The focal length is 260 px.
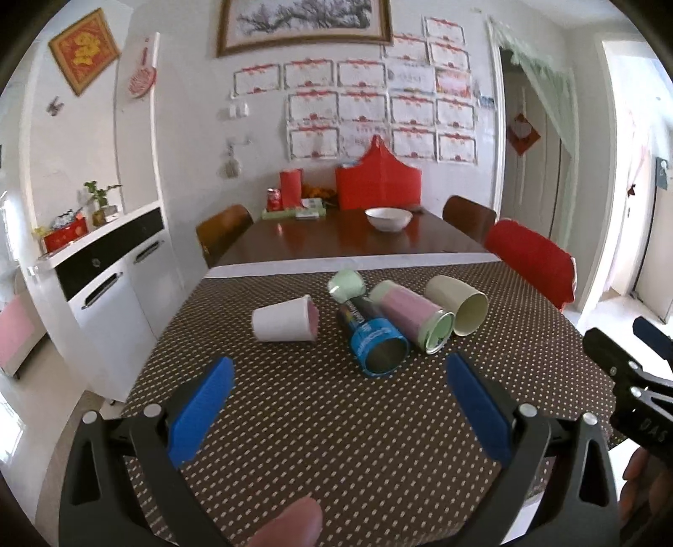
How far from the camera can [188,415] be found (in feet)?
0.22

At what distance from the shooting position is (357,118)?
47.16 inches

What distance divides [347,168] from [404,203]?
1.068 feet

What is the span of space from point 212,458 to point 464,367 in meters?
0.29

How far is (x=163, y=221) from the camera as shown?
4.376 ft

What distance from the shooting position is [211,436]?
0.24m

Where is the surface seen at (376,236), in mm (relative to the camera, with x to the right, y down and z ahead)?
(128, -145, 857)

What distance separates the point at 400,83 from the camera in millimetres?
1097

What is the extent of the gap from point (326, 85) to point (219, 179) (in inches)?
31.47

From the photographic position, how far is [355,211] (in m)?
1.19

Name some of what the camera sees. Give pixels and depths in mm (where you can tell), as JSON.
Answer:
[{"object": "can", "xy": [274, 198], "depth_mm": 1201}, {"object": "cream cup", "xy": [459, 305], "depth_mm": 366}, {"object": "small green cup", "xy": [346, 285], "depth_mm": 477}, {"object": "white bowl", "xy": [388, 218]}, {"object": "brown dotted tablecloth", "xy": [320, 421], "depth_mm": 273}, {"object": "white sideboard", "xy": [105, 290]}]

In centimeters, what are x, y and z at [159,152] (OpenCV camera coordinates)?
(-111.9, -79.4, 118.0)

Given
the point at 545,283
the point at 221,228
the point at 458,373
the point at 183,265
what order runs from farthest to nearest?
1. the point at 183,265
2. the point at 221,228
3. the point at 545,283
4. the point at 458,373

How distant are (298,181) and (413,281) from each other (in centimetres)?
89.1

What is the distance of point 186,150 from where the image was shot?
3.956 ft

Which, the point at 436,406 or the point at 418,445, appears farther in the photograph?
the point at 436,406

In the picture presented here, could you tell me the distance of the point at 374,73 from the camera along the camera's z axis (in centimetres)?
106.8

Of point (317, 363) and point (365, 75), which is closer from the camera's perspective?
point (317, 363)
